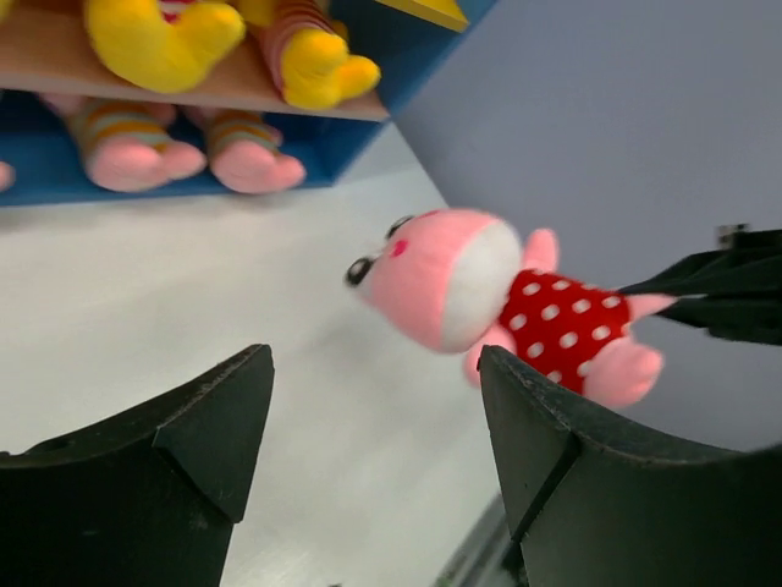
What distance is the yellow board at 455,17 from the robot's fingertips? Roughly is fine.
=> 431 mm
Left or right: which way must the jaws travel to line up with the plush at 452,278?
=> right
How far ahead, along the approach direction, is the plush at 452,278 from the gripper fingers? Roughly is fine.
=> 107 mm
